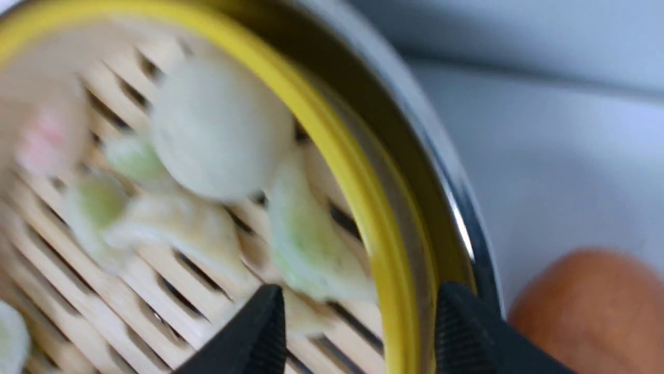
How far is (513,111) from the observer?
0.688 feet

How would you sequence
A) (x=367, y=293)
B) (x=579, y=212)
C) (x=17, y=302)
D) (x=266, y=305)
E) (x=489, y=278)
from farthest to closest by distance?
1. (x=17, y=302)
2. (x=579, y=212)
3. (x=367, y=293)
4. (x=489, y=278)
5. (x=266, y=305)

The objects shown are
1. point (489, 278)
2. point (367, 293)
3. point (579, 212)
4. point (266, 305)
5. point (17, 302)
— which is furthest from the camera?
point (17, 302)

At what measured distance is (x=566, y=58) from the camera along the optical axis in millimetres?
198

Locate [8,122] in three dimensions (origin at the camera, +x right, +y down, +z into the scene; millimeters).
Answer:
(-146, -32, 206)

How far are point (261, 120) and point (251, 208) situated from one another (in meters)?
0.036

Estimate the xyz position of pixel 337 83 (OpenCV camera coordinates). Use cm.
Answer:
(-0.1, -3.6, 15.0)

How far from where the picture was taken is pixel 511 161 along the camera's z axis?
21.0cm

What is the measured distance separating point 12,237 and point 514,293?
0.236 meters

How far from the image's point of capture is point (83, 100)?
20.7 centimetres

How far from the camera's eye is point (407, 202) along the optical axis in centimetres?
14.1

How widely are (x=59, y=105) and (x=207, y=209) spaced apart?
0.286 feet

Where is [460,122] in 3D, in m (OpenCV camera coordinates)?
(0.054, -0.033, 0.212)

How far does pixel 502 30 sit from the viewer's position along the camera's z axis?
0.641 feet

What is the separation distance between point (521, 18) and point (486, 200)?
0.077 m

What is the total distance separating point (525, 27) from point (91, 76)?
18.2 centimetres

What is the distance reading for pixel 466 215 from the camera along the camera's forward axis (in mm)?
136

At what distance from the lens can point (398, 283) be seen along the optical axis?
128 millimetres

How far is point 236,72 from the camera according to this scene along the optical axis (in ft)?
0.523

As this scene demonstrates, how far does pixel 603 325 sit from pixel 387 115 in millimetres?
95

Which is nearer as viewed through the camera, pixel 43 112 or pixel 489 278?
pixel 489 278

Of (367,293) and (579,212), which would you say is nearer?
(367,293)
